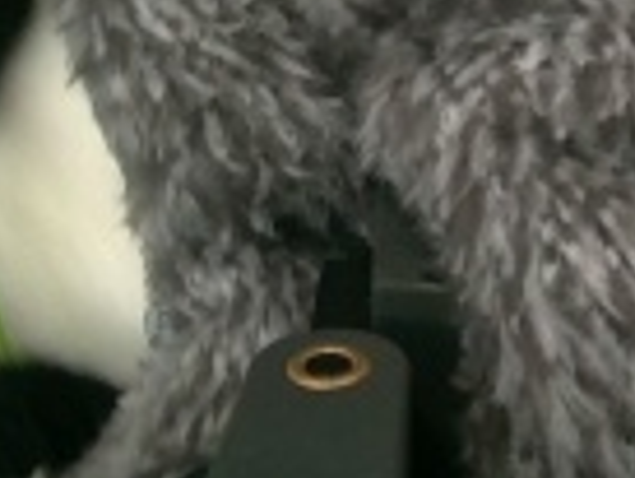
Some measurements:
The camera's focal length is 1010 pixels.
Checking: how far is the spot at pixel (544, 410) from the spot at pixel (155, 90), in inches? about 1.8 inches
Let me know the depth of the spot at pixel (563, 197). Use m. about 0.077 meters
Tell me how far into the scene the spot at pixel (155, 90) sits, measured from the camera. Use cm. about 9.6 centimeters
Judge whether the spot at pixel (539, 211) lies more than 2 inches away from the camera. yep
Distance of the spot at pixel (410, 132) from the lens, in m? about 0.085 meters
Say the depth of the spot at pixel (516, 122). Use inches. about 3.1 inches
